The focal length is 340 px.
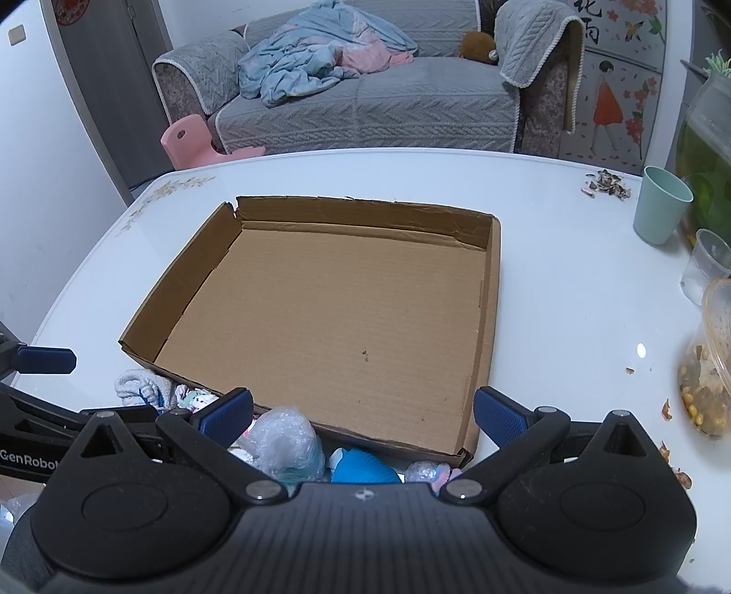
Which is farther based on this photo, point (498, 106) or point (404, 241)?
point (498, 106)

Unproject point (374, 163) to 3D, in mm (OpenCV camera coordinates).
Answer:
(16, -225, 478)

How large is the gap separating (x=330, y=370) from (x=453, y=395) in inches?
3.95

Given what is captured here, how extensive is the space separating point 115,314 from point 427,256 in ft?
1.328

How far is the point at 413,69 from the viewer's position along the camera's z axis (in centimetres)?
106.1

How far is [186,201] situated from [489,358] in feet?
1.794

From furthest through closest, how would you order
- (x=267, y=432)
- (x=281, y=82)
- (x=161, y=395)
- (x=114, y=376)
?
(x=281, y=82) > (x=114, y=376) > (x=161, y=395) > (x=267, y=432)

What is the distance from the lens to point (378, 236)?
0.361 meters

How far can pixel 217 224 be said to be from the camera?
0.375 meters

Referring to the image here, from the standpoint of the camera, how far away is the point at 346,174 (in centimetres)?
46.9

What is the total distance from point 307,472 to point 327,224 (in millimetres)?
277

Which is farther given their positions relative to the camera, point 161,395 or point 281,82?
point 281,82

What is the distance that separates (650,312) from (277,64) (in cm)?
141.0

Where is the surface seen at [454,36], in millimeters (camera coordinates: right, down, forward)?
(405, -1226, 1098)

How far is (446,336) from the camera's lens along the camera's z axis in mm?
279

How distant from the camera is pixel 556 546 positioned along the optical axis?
0.122 ft

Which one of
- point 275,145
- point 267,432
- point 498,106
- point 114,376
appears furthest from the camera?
point 275,145

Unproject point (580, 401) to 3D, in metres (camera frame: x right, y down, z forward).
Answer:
(0.173, 0.071, 0.225)

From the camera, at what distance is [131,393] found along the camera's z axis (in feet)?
0.764

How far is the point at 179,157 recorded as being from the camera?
986 millimetres

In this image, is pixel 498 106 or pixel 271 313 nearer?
pixel 271 313

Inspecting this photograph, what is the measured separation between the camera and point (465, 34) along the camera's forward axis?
106.1cm

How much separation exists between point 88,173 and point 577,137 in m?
2.111
